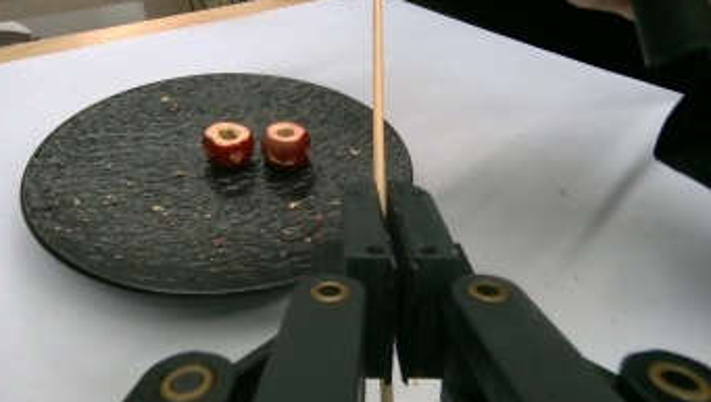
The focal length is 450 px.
* **depth reading for the black round plate at (132, 203):** 23.0 centimetres
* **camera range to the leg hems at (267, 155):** No leg hems visible
* **the point at (96, 330) camera distance:** 18.5 centimetres
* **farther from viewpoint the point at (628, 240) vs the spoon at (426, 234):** No spoon visible
